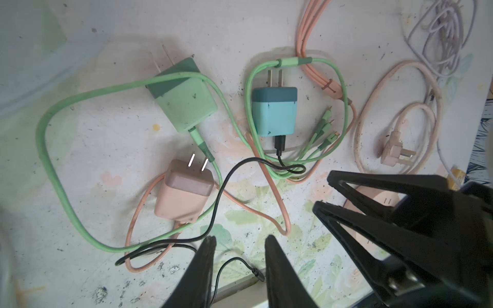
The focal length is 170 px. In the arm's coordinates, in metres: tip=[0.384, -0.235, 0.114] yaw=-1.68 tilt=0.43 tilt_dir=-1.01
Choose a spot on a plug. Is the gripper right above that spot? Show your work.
Plug: at (183, 194)
Spot straight below the gripper: (212, 191)
Offset right in the picture ≈ -0.025 m
Offset up in the picture ≈ 0.001 m
Picture right, in the arm's axes = (cos(yaw), sin(yaw)) = (cos(-1.68), sin(-1.68)) = (-0.109, -0.994)
Picture up, in the arm's axes = (-sin(yaw), cos(yaw)) = (0.994, -0.109)
Move = offset right × picture right + offset up × picture up = -0.025 × (-0.109, -0.994) + 0.001 × (0.994, -0.109) = (0.004, 0.025) m
Target = tip + move = (0.384, -0.235) + (0.004, 0.025) = (0.388, -0.210) m
Length of the move = √(0.004² + 0.025²) = 0.025 m
Lined up (within 0.02 m)? 0.025 ≥ 0.02, so no
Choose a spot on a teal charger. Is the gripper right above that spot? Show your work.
Teal charger: at (274, 100)
Spot straight below the gripper: (212, 191)
Offset right in the picture ≈ 0.062 m
Offset up in the picture ≈ 0.077 m
Picture right, in the arm's axes = (cos(yaw), sin(yaw)) = (cos(-1.68), sin(-1.68)) = (-0.109, -0.994)
Picture up, in the arm's axes = (-sin(yaw), cos(yaw)) = (0.994, -0.109)
Move = offset right × picture right + offset up × picture up = 0.062 × (-0.109, -0.994) + 0.077 × (0.994, -0.109) = (0.070, -0.070) m
Target = tip + move = (0.384, -0.235) + (0.070, -0.070) = (0.454, -0.305) m
Length of the move = √(0.070² + (-0.070)²) = 0.099 m
Lined up (within 0.02 m)? 0.099 ≥ 0.02, so no
